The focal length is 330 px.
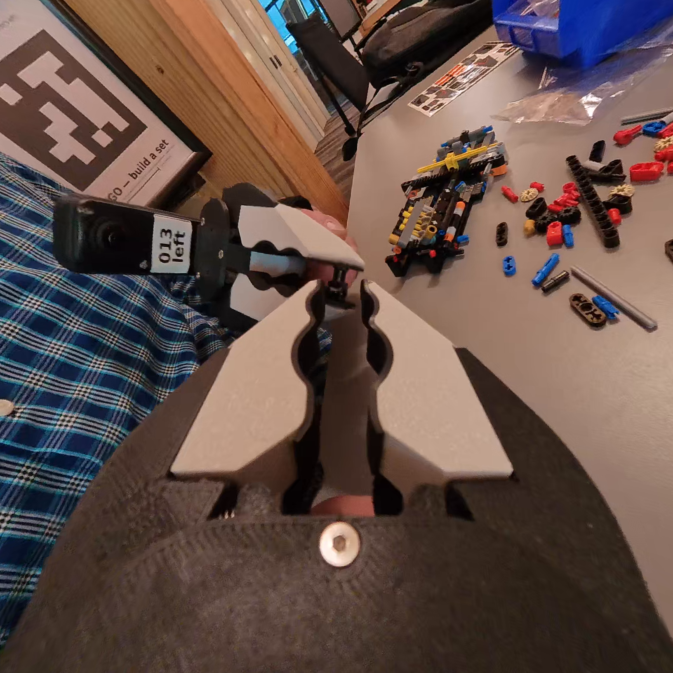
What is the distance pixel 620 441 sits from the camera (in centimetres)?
13.7

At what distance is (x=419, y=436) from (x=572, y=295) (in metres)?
0.163

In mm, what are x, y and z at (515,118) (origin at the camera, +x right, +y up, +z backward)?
(179, 219, -312)

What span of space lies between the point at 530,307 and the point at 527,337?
22 millimetres

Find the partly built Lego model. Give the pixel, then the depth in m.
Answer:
(445, 201), 0.265 m

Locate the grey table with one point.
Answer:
[547,411]

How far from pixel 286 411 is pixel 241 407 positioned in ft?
0.034

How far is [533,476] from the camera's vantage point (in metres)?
0.064

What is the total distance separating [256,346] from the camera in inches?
3.73

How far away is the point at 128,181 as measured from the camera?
51.9 cm

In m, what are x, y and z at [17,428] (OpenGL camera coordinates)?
(-0.164, -0.046, -0.179)

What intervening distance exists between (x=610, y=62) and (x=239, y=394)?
0.435 metres

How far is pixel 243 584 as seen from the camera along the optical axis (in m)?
0.048

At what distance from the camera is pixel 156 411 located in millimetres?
77

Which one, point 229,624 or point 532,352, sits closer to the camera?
point 229,624

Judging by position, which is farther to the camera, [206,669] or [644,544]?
[644,544]

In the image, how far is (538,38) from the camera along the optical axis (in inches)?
12.68

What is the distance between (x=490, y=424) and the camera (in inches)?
2.88

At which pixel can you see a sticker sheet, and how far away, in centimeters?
[462,77], 51.0 centimeters

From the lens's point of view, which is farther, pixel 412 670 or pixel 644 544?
pixel 644 544
